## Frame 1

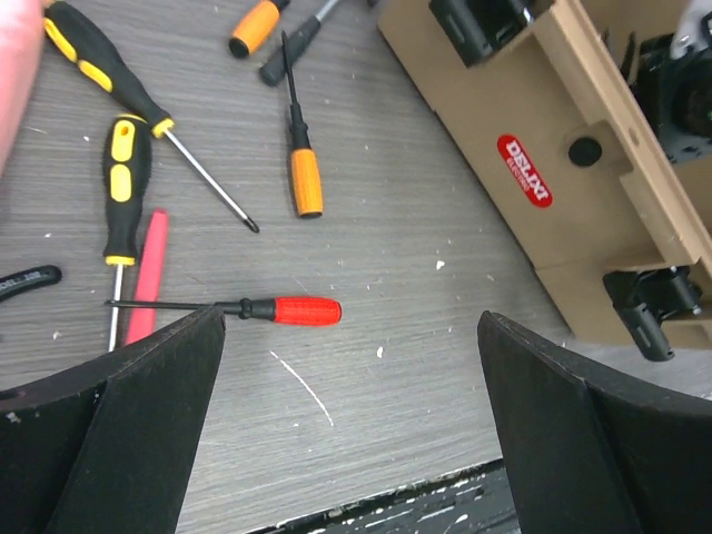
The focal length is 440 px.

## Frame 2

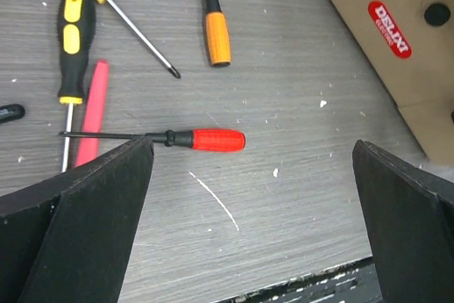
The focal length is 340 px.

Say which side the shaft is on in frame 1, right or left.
left
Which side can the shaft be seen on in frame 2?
left
